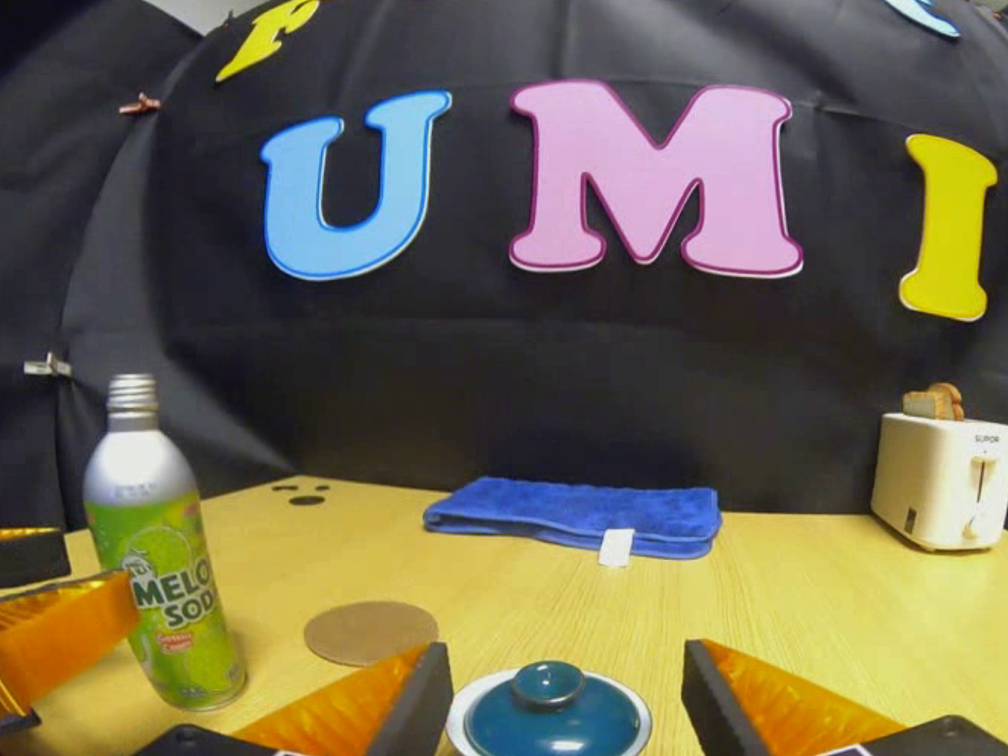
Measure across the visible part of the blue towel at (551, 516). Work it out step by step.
Real size ≈ 37.5 cm
Endpoints: (426, 510), (719, 525)
Apparent size = sqrt((719 - 426)^2 + (525 - 510)^2) = 293 px
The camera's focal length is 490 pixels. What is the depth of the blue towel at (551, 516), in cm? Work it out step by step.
Depth = focal length * real size / apparent size = 490 * 37.5 / 293 = 62.7 cm
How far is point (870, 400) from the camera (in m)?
0.605
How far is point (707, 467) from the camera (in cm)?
69.4
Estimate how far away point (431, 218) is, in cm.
65.0
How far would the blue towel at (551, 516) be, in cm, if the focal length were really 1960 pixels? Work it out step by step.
Depth = focal length * real size / apparent size = 1960 * 37.5 / 293 = 250.9 cm
